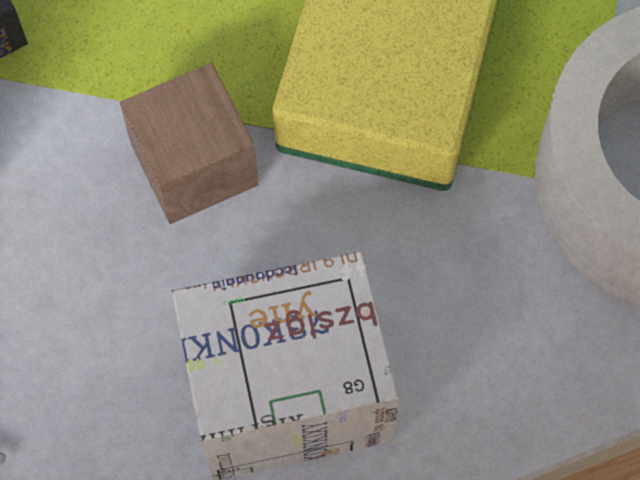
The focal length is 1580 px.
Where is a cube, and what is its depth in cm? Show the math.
Position in the image: (190, 142)
Endpoints: (165, 82), (218, 202)
Apparent size = √((218 − 165)² + (202 − 82)²) = 131 px
Physical size ≈ 5.3 cm
Distance from the camera = focal length × physical size ÷ apparent size = 1580 × 5.3 ÷ 131 = 63.9 cm
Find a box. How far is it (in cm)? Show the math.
Position in the image: (287, 365)
Endpoints: (190, 385), (385, 345)
Apparent size = √((385 − 190)² + (385 − 345)²) = 199 px
Physical size ≈ 6.8 cm
Distance from the camera = focal length × physical size ÷ apparent size = 1580 × 6.8 ÷ 199 = 54.0 cm
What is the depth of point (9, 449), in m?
0.596
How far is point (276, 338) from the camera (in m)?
0.549
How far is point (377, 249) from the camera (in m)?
0.626
